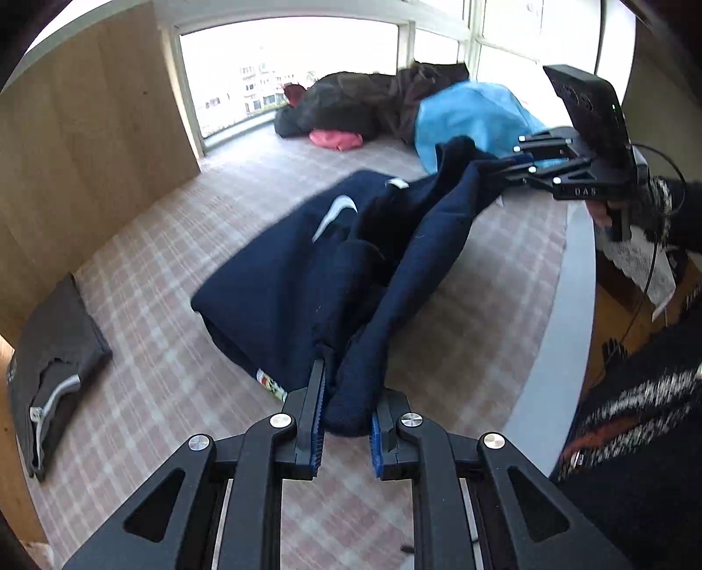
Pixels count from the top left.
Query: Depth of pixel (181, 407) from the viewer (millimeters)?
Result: ~217 millimeters
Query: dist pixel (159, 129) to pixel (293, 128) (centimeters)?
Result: ~31.4 centimeters
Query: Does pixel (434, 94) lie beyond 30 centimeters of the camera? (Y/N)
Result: Y
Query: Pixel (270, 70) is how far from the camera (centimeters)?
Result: ~59.1 centimeters
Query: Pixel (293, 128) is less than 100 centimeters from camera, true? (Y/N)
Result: Y
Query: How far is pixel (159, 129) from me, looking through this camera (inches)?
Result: ~14.7 inches
